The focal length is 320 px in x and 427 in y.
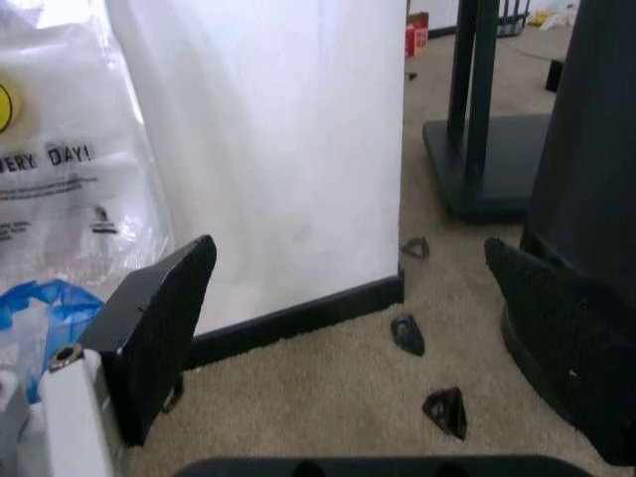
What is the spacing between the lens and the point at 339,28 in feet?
1.382

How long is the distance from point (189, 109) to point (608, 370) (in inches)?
17.12

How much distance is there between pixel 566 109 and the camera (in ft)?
1.260

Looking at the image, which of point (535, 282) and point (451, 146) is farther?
point (451, 146)

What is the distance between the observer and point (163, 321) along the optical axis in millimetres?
85

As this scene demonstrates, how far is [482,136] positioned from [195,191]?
0.687 m

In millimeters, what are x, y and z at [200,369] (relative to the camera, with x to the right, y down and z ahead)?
(-201, 168, 561)

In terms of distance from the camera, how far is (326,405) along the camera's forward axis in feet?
1.617

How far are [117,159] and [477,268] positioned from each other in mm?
646

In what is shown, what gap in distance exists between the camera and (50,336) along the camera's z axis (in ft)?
0.958

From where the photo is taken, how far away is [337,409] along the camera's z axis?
48.7 cm

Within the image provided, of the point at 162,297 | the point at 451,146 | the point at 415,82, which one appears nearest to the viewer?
the point at 162,297

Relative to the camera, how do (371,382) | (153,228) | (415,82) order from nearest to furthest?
(153,228) < (371,382) < (415,82)

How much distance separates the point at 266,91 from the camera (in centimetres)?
42.8

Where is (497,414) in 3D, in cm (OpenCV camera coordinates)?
(25.8, 18.5, 45.3)

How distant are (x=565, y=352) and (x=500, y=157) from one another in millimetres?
887

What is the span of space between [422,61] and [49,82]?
202.9cm

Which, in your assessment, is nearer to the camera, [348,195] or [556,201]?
[556,201]

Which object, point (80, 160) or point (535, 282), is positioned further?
point (80, 160)

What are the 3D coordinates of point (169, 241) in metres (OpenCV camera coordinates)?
(-0.175, 0.001, 0.385)

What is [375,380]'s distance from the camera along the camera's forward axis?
51.4 cm

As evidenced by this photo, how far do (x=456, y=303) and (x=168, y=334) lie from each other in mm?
610

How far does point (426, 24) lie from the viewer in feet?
7.104
